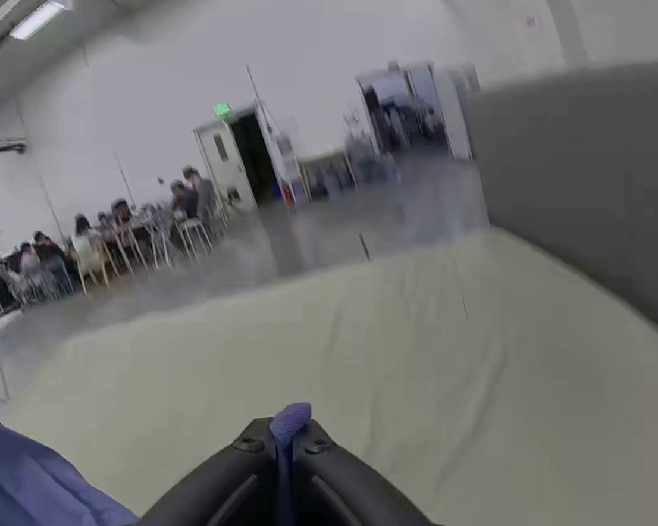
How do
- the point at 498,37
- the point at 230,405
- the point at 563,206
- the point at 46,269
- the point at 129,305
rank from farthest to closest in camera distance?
the point at 498,37, the point at 46,269, the point at 129,305, the point at 563,206, the point at 230,405

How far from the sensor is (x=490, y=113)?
3.317 ft

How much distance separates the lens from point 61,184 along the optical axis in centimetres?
685.5

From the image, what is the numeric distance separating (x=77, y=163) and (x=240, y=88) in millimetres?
4551

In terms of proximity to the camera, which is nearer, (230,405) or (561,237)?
(230,405)

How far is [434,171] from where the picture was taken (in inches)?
268.93

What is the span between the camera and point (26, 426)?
0.68m

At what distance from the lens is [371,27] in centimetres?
658.2

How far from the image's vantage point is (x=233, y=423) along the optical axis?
615 mm

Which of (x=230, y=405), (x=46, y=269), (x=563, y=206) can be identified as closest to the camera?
(x=230, y=405)

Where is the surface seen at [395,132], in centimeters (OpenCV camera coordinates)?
(169.3, -317.7, 792.9)

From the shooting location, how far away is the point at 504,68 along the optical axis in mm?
6969

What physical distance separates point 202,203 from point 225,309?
4729 millimetres

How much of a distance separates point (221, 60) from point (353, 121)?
3.28m

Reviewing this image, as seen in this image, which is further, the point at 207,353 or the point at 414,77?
the point at 414,77

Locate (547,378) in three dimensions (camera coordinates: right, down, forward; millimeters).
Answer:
(406, 199, 522)

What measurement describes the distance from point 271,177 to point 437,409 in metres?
7.46

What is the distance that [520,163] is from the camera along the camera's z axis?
3.075 feet

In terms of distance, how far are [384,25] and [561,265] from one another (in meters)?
7.93

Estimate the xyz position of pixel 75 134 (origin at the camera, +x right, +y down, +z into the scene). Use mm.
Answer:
(-6196, -3395, 6510)

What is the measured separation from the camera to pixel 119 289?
15.276ft

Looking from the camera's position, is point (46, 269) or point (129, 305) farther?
point (46, 269)

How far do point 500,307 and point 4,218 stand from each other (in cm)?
1140.5
